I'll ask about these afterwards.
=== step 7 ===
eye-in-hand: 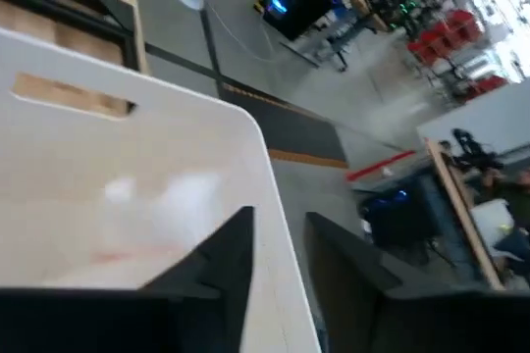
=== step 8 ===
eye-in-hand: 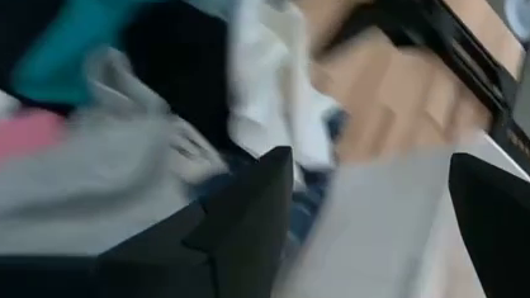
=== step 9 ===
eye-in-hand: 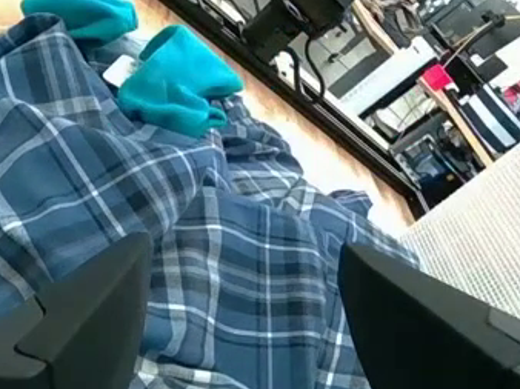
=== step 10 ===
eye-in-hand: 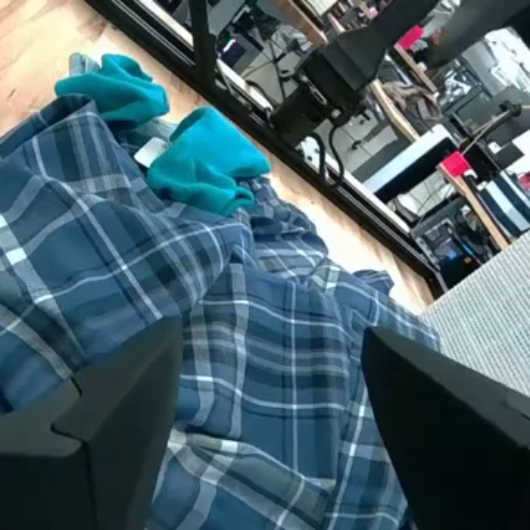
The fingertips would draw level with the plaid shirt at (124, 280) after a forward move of 48 millimeters.
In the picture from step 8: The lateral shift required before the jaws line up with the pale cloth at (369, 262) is 21 millimeters to the right.
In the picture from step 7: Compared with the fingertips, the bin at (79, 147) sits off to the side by 150 millimeters to the left.
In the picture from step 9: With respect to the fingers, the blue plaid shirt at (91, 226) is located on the left.
